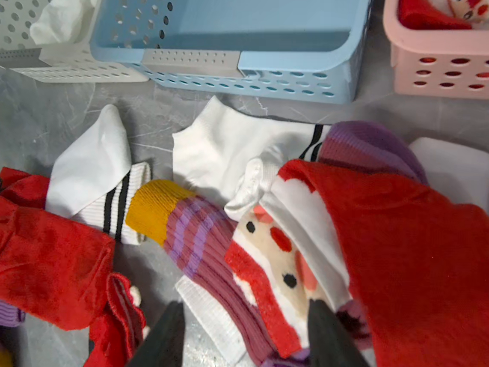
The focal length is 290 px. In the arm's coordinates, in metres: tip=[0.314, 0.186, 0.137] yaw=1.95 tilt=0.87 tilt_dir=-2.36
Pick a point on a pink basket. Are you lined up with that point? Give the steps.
Pink basket: pixel (460, 70)
Spot straight below the gripper: (294, 292)
Offset right in the picture ≈ 0.097 m
Offset up in the picture ≈ 0.109 m
Picture right, in the arm's axes = (cos(yaw), sin(yaw)) = (cos(1.95), sin(1.95)) = (-0.370, 0.929)
Picture up, in the arm's axes = (-sin(yaw), cos(yaw)) = (-0.929, -0.370)
Move = offset right * picture right + offset up * picture up = 0.097 * (-0.370, 0.929) + 0.109 * (-0.929, -0.370) = (-0.137, 0.050) m
Goal = tip + move = (0.314, 0.186) + (-0.137, 0.050) = (0.177, 0.236) m
Distance to move = sqrt((-0.137)^2 + 0.050^2) = 0.146 m
Lined up (within 0.02 m)? 0.146 >= 0.02, so no
